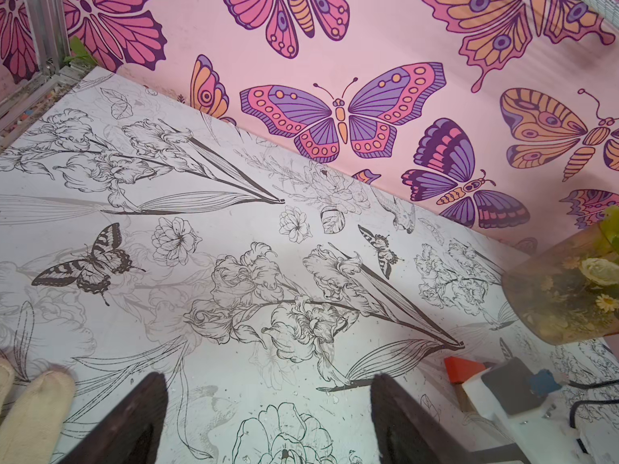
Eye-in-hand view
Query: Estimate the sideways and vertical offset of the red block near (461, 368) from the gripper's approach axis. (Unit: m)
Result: Right by 0.261 metres, down by 0.229 metres
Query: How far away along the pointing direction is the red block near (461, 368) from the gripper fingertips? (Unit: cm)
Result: 19.0 centimetres
